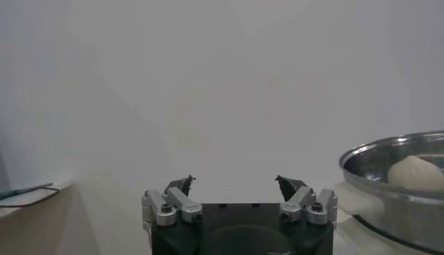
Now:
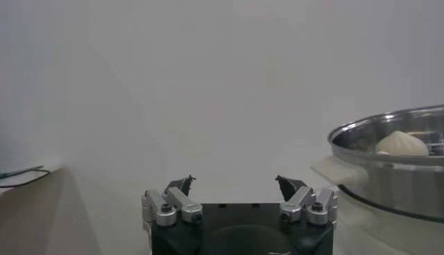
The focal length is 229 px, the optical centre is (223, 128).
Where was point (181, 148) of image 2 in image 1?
[189, 167]
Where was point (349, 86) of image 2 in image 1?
[358, 106]
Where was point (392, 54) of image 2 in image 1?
[401, 73]
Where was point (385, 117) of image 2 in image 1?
[397, 140]
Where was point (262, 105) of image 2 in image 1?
[270, 124]
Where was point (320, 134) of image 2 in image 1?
[330, 154]
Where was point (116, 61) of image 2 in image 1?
[126, 81]
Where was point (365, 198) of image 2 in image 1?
[380, 229]
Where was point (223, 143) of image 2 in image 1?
[231, 162]
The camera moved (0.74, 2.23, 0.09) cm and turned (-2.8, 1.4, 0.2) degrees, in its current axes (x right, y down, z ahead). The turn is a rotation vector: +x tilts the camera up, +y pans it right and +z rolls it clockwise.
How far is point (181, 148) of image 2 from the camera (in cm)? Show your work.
In image 1: (189, 167)
Lens distortion: small
Without the rotation = (189, 167) rotated by (2.8, -1.4, -0.2) degrees = (184, 156)
Shift in y = 156 - 148 = 8 px, too small to triangulate
Depth by eye: about 66.1 cm
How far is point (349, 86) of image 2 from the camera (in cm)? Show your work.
In image 1: (358, 106)
Lens distortion: small
Without the rotation = (358, 106) rotated by (2.8, -1.4, -0.2) degrees = (351, 95)
Shift in y = 95 - 86 = 9 px, too small to triangulate
Depth by eye: about 63.2 cm
